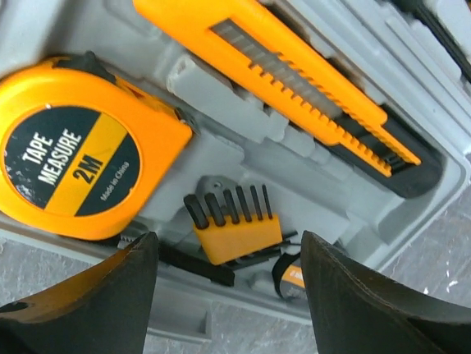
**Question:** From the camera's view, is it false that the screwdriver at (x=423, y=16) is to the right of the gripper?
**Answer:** no

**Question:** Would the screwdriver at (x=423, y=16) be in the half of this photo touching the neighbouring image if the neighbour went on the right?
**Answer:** yes

